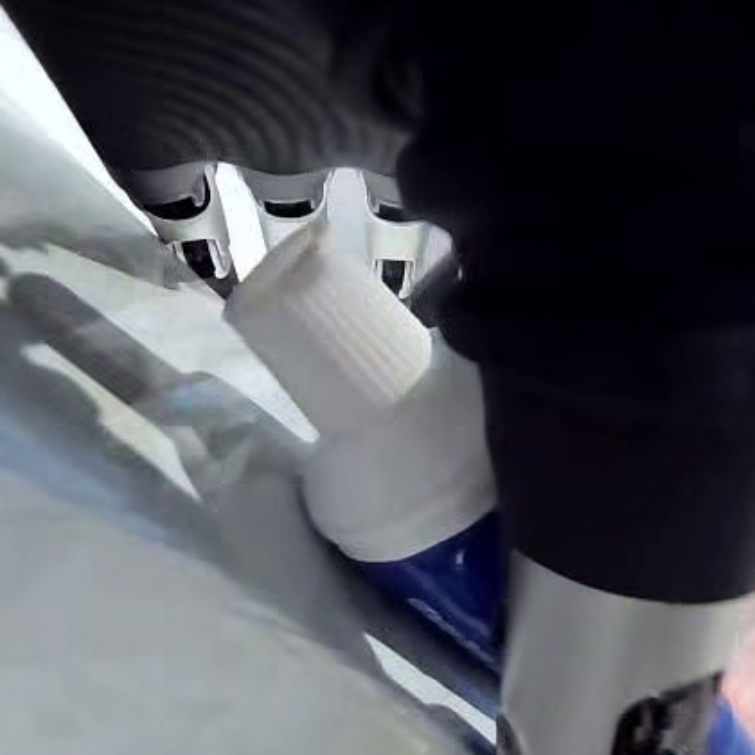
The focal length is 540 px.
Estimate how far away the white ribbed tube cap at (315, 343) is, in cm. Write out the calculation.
Actual span: about 2.3 cm
Endpoints: (277, 379), (381, 282)
Apparent span = sqrt((381 - 277)^2 + (379 - 282)^2) = 142 px
Depth = focal length * actual span / apparent span = 540 * 2.3 / 142 = 8.7 cm
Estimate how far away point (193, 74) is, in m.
0.063
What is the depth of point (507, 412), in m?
0.062
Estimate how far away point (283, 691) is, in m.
0.062
